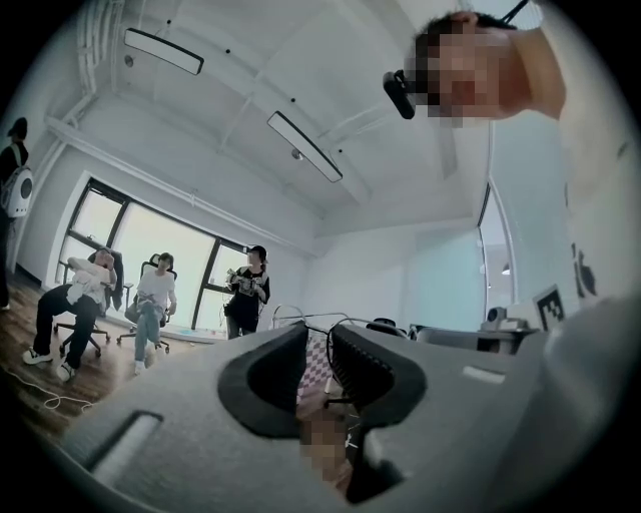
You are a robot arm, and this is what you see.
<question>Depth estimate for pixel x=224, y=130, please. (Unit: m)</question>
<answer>Roughly 1.800 m.</answer>
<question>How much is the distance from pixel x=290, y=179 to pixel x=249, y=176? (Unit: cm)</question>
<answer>Roughly 86.1 cm.</answer>
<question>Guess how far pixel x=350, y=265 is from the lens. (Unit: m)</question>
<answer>Roughly 3.045 m.</answer>
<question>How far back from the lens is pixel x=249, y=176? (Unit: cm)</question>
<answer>Roughly 255.6 cm.</answer>
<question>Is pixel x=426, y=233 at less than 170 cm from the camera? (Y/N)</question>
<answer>N.</answer>
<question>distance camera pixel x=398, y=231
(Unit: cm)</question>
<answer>Roughly 267.2 cm.</answer>
